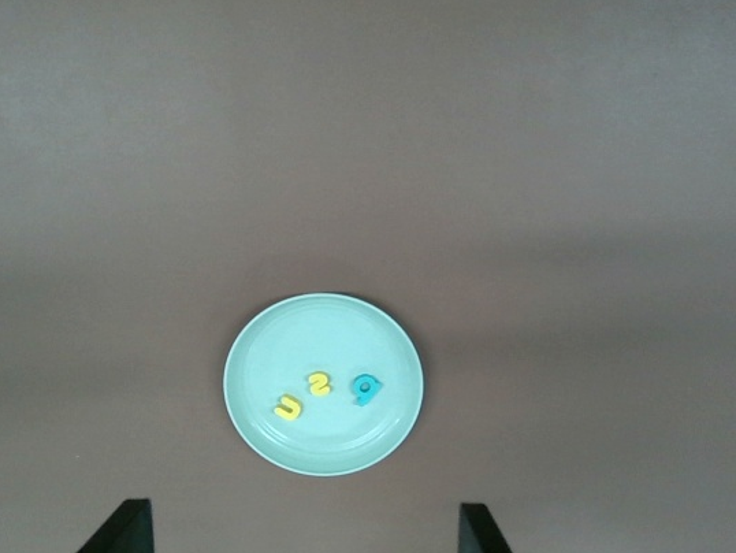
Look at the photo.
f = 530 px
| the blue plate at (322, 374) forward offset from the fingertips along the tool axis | 376mm |
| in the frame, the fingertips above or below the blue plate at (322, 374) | below |
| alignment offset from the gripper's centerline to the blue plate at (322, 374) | 9mm to the left; 37mm down |
